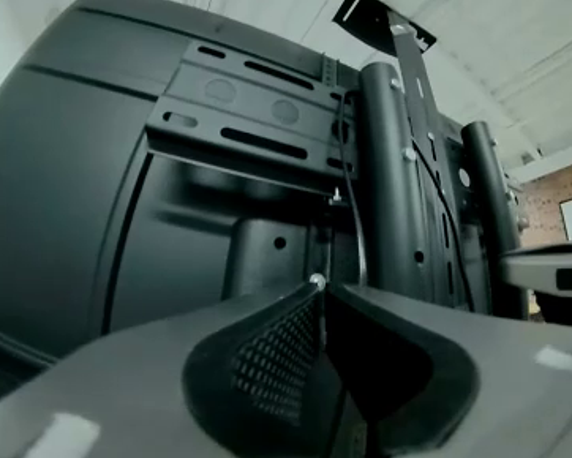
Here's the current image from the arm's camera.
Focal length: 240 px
In camera coordinates, the spot at pixel (117, 319) has a depth of 21.5 cm.
A string stretched from the spot at pixel (250, 93) to the spot at pixel (533, 210) would measure 397.8 cm.
Of the spot at pixel (122, 40) and the spot at pixel (533, 210), nearest the camera position is the spot at pixel (122, 40).
From the look of it, the spot at pixel (250, 93) is 20.5 cm from the camera.
In this image, the depth of the spot at pixel (207, 182) is roughly 26.5 cm.
Between the spot at pixel (302, 5) and the spot at pixel (441, 220), the lens is nearest to the spot at pixel (441, 220).
